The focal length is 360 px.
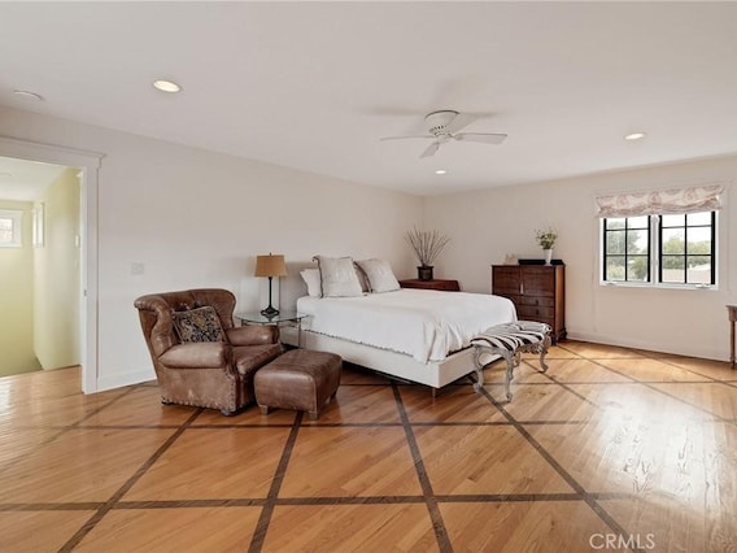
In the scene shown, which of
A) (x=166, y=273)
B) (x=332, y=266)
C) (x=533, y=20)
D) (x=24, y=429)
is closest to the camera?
(x=533, y=20)

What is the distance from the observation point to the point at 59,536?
5.29 feet

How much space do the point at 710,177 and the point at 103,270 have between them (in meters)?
6.78

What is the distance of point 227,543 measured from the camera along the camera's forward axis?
159 centimetres

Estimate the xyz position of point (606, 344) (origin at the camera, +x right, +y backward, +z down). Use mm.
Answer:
(3376, -5240, 971)

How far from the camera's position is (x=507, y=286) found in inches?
220

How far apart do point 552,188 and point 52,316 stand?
7.54 metres

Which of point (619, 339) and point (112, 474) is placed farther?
point (619, 339)

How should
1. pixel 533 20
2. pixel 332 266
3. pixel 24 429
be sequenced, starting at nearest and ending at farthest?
1. pixel 533 20
2. pixel 24 429
3. pixel 332 266

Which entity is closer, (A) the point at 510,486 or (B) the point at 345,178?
(A) the point at 510,486

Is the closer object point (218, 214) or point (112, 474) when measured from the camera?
point (112, 474)

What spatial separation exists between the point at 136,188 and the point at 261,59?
7.19ft

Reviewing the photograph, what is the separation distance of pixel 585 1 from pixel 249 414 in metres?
3.34

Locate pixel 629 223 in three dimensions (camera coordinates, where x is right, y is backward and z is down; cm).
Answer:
(364, -516, -73)

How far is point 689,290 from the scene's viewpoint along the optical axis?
15.3 ft

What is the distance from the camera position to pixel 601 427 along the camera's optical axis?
8.94 feet

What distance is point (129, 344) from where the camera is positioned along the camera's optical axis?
358cm

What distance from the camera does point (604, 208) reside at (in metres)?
5.18

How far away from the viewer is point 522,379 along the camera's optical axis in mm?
3780

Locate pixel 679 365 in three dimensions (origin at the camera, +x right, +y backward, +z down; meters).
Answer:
(3.56, -4.25, 1.02)

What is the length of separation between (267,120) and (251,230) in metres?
1.63

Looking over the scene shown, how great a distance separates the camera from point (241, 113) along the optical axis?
304 centimetres

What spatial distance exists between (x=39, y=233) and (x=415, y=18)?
6983 mm
